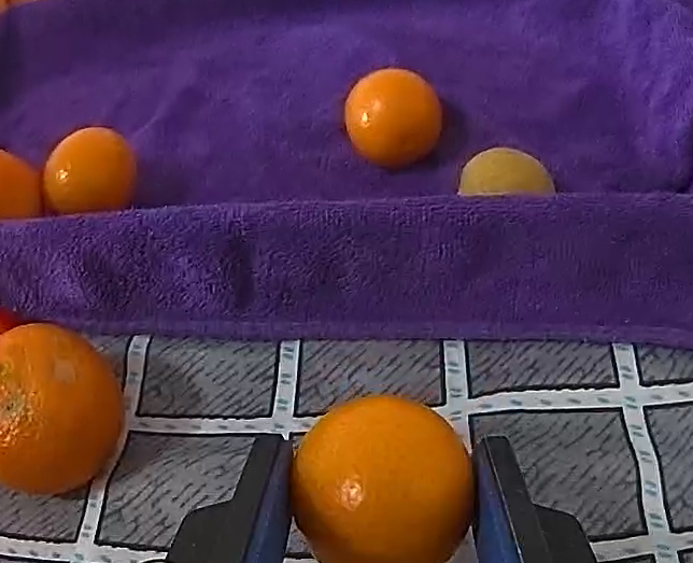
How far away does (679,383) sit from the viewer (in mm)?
145

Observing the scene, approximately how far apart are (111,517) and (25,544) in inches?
0.96

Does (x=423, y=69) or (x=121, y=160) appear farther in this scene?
(x=423, y=69)

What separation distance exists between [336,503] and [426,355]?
6.7cm

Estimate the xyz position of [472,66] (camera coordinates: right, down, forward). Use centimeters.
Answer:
(5.1, -8.9, 25.9)

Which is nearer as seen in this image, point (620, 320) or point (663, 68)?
point (620, 320)

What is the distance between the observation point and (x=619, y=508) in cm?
12.6

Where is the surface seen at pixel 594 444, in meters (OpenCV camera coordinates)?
(0.055, 0.036, 0.138)

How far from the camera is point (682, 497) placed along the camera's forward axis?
124mm

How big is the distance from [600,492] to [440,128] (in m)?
0.121

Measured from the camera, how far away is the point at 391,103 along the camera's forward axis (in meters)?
0.199

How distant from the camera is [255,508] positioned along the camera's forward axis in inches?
3.68

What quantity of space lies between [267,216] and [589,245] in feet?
0.246

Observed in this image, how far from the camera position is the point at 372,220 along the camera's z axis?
15.0 cm

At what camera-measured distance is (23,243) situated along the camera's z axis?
16.6 cm

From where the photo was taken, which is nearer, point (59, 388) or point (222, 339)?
point (59, 388)

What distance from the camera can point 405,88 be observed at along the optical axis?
0.654ft

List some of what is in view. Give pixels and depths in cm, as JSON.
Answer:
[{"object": "purple towel", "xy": [263, 265], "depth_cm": 16.0}]
